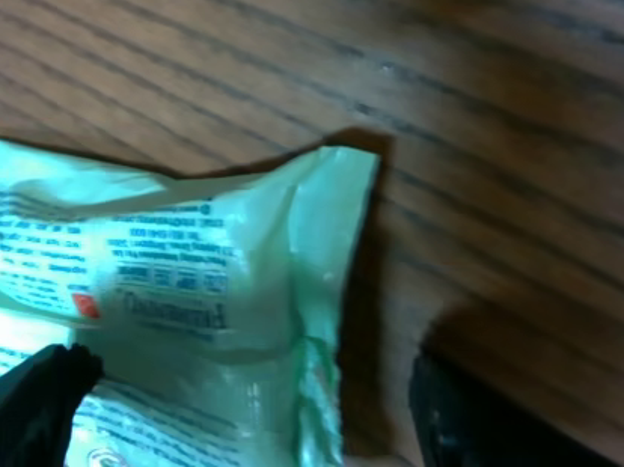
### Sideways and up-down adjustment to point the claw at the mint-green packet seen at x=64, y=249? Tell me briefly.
Translate 0.03 m to the left and 0.02 m up.

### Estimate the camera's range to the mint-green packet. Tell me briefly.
I'd estimate 0.09 m.

